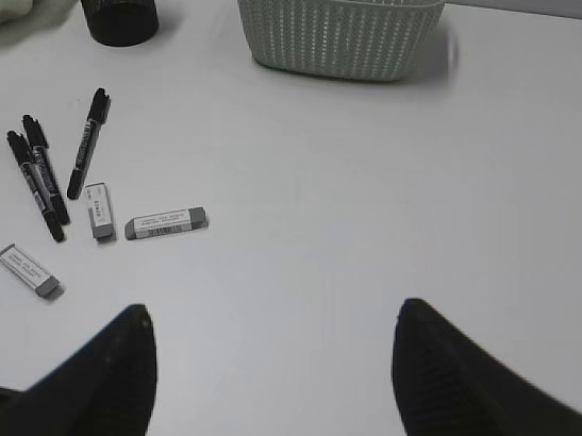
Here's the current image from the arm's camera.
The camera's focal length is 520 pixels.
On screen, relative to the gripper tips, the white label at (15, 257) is higher.
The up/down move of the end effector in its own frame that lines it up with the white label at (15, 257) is 10.1 centimetres down.
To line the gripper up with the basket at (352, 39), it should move 7.9 centimetres right and 3.7 centimetres up.
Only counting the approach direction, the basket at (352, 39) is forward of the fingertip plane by 42.5 centimetres.
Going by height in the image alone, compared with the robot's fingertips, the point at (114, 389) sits lower.
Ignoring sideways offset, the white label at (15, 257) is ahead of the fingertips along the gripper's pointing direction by 24.8 centimetres.
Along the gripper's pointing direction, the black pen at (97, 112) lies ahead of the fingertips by 39.4 centimetres.
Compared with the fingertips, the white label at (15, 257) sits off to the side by 18.7 centimetres left.
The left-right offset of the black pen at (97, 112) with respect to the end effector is 16.0 centimetres left.
